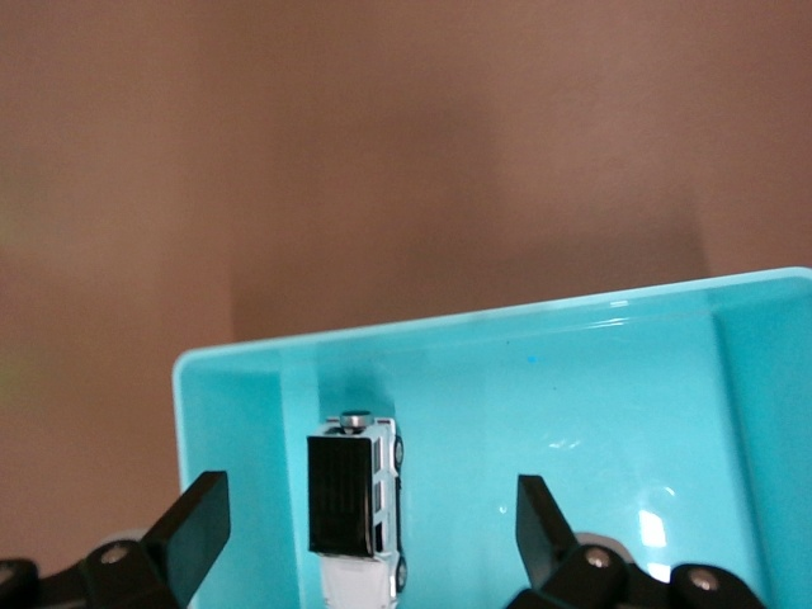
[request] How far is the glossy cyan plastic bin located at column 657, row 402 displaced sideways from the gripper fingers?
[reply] Close to 16.6 cm right.
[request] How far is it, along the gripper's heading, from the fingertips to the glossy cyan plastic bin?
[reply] Approximately 13.6 cm.
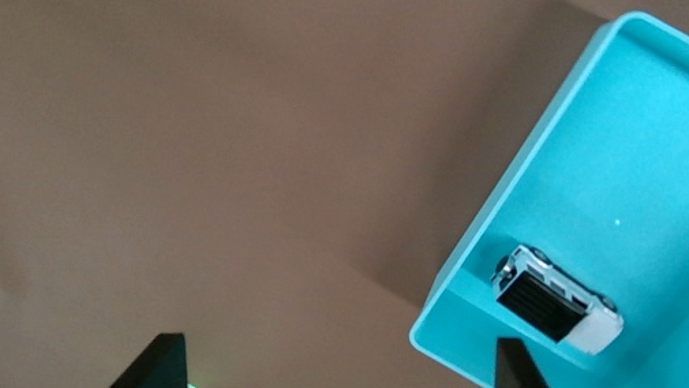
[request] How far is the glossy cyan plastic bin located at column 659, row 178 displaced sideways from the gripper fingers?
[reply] Close to 26.6 cm right.
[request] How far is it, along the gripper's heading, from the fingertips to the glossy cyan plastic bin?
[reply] Approximately 30.9 cm.
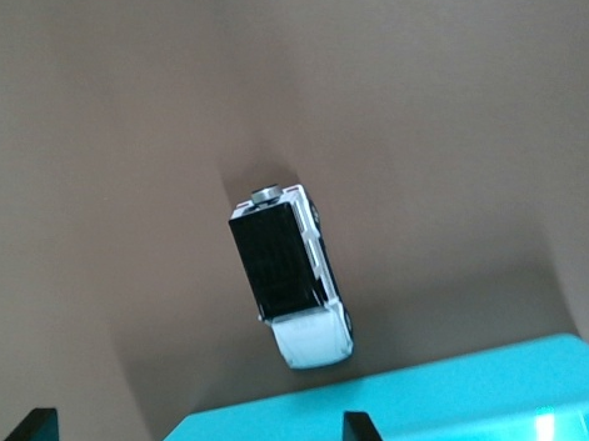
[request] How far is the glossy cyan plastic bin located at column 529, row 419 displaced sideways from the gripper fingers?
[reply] Close to 15.6 cm right.
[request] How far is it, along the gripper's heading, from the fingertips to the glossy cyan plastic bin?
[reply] Approximately 6.7 cm.
